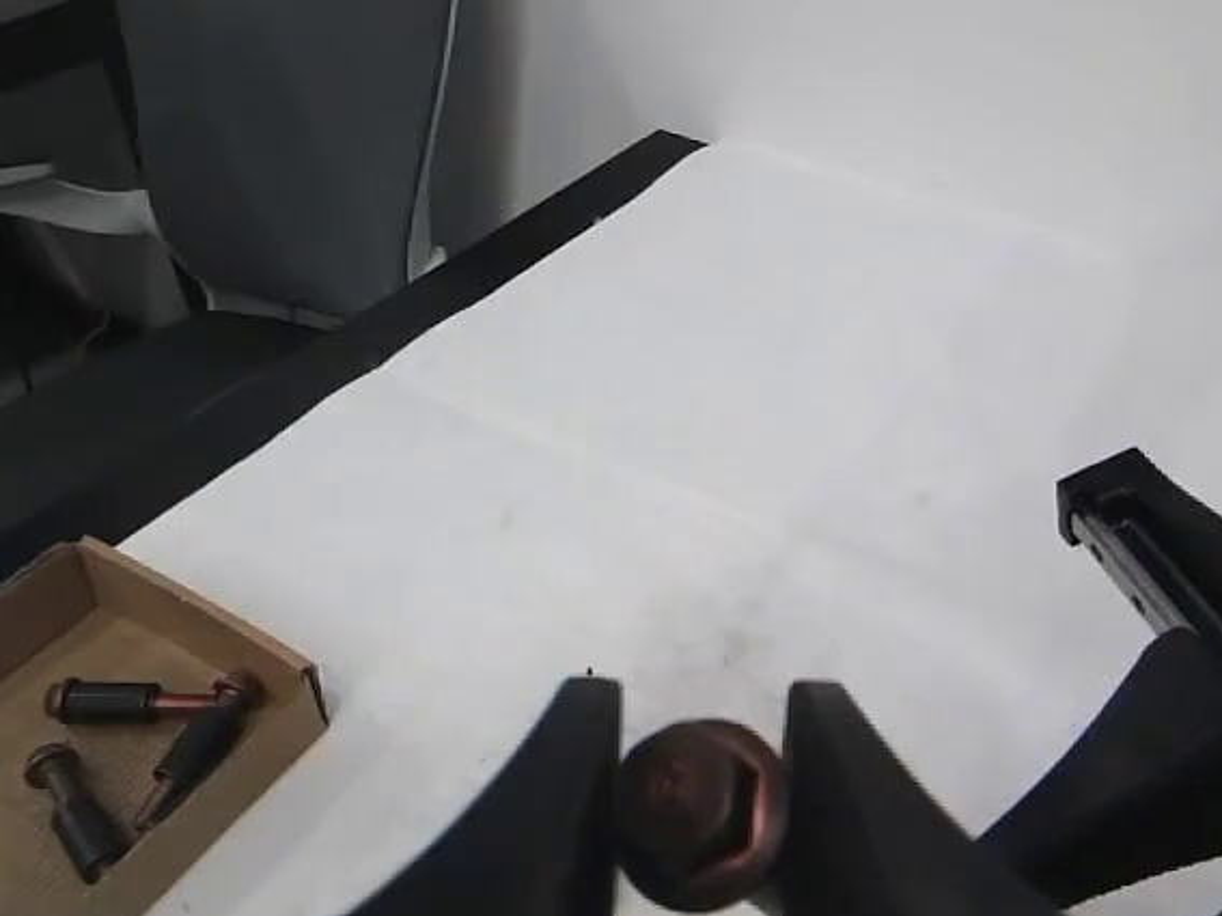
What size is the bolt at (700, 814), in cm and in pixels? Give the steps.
True span ~ 1.8 cm
Edge pixels: (700, 720), (700, 910)
Span in pixels = 910 - 720 = 190 px
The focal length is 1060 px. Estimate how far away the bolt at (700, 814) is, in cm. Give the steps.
Distance = focal length * true span / span in pixels = 1060 * 1.8 / 190 = 10.0 cm
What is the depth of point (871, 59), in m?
0.797
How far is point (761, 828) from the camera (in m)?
0.101
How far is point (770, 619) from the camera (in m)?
0.518
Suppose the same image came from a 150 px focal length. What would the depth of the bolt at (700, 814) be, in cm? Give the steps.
Distance = focal length * true span / span in pixels = 150 * 1.8 / 190 = 1.4 cm
